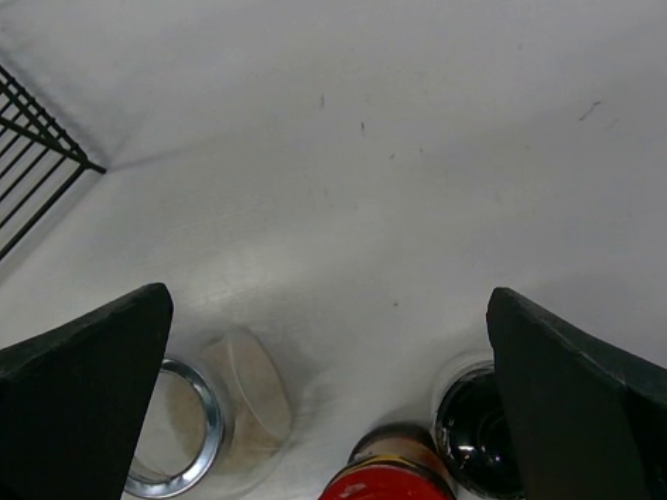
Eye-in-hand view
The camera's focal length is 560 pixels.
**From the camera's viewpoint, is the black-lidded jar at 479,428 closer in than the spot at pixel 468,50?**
Yes

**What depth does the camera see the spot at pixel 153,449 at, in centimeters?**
27.0

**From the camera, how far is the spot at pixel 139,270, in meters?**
0.391

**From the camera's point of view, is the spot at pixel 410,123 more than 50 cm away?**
No

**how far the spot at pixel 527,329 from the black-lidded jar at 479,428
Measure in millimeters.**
135

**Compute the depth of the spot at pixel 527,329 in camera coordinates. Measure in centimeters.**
11.4

